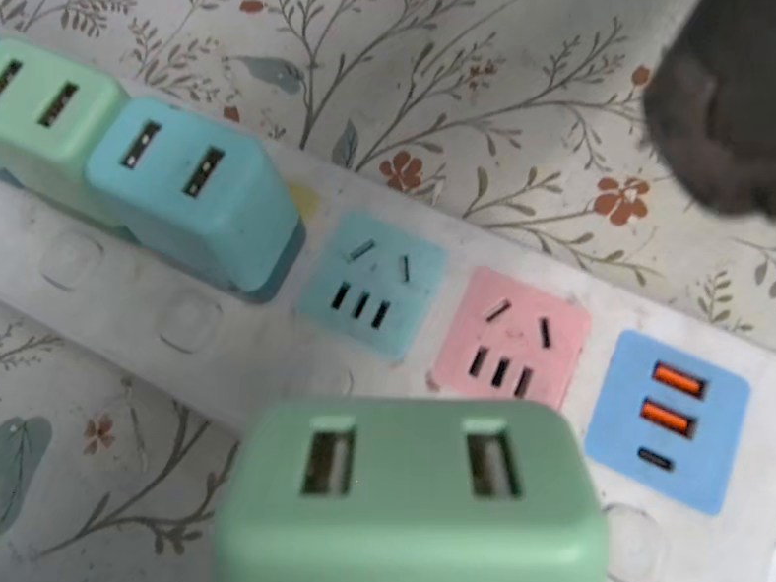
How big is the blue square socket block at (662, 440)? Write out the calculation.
Real size ≈ 3.3 cm
Edges: (643, 484), (698, 359)
Size in the image = √((698 - 643)² + (484 - 359)²) = 137 px
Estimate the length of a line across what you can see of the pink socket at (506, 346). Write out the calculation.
Real size ≈ 3.4 cm
Edges: (452, 324), (573, 374)
Size in the image = √((573 - 452)² + (374 - 324)²) = 131 px
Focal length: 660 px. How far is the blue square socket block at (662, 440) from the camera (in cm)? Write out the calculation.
Distance from the camera = focal length × real size / size in the image = 660 × 3.3 / 137 = 15.9 cm
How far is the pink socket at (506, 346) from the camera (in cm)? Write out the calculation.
Distance from the camera = focal length × real size / size in the image = 660 × 3.4 / 131 = 17.1 cm
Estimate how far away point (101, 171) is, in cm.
15.4
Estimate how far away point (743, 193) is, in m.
0.067
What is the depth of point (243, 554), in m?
0.063
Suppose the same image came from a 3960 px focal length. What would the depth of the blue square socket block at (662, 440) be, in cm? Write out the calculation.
Distance from the camera = focal length × real size / size in the image = 3960 × 3.3 / 137 = 95.4 cm
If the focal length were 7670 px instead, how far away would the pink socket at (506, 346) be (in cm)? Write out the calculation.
Distance from the camera = focal length × real size / size in the image = 7670 × 3.4 / 131 = 199.1 cm
